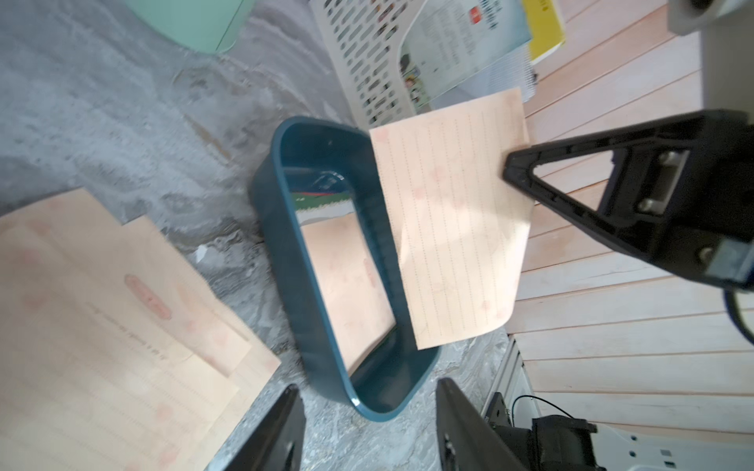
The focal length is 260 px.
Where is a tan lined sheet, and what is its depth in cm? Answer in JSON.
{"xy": [114, 399], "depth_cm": 14.4}
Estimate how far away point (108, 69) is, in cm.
18.4
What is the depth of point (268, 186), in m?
0.200
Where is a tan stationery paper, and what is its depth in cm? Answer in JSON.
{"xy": [459, 216], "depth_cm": 16.4}
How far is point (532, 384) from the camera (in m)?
0.668
